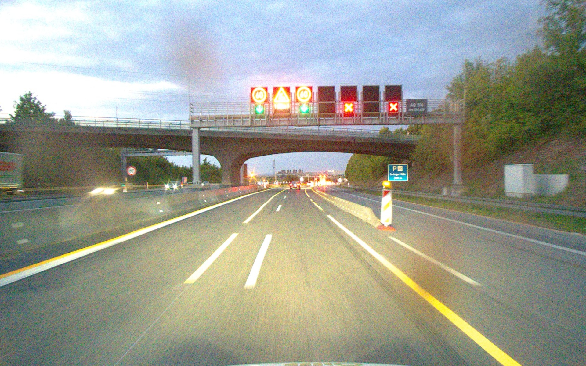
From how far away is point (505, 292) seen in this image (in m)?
7.06

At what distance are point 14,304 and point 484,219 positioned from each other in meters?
18.9

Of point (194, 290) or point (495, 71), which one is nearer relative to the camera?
point (194, 290)

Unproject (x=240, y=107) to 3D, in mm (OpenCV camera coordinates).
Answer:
(-4656, -5632, 40036)

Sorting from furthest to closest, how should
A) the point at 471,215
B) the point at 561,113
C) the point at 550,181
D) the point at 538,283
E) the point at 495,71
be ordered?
the point at 495,71, the point at 561,113, the point at 550,181, the point at 471,215, the point at 538,283

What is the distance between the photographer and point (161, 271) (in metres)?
8.40

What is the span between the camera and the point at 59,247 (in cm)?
1121

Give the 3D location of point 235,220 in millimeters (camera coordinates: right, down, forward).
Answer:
(-2484, 1516, 19559)

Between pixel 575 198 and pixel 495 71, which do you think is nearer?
pixel 575 198

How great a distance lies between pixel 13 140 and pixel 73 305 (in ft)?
190

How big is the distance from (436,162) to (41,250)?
51.0 m

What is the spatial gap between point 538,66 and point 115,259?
35716 millimetres

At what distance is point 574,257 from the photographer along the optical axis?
10.5 m

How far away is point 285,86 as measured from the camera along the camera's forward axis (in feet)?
130

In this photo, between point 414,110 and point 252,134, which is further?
point 252,134

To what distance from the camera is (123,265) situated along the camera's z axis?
897 centimetres

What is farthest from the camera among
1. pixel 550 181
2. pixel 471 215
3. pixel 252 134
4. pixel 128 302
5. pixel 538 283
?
pixel 252 134

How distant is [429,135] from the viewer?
6312cm

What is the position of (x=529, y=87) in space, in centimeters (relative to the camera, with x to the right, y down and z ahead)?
(1841, -705, 3921)

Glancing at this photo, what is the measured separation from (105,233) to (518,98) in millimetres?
34196

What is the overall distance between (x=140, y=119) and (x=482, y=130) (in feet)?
128

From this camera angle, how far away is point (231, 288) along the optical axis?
721 centimetres

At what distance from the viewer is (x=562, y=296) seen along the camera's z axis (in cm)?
682
